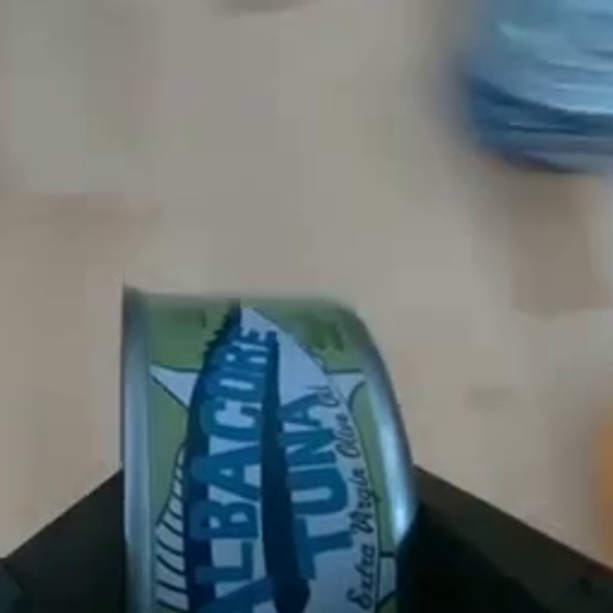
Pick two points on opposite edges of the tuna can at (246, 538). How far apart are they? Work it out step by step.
Real span ≈ 3.1 cm
Edges: (126, 539), (407, 537)
Span in the image = √((407 − 126)² + (539 − 537)²) = 281 px
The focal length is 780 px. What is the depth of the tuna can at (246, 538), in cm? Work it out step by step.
Depth = focal length × real span / span in the image = 780 × 3.1 / 281 = 8.6 cm
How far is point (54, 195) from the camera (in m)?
0.285
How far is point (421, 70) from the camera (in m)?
0.303
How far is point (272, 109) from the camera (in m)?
0.298
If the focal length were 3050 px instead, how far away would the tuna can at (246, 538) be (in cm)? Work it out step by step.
Depth = focal length × real span / span in the image = 3050 × 3.1 / 281 = 33.6 cm
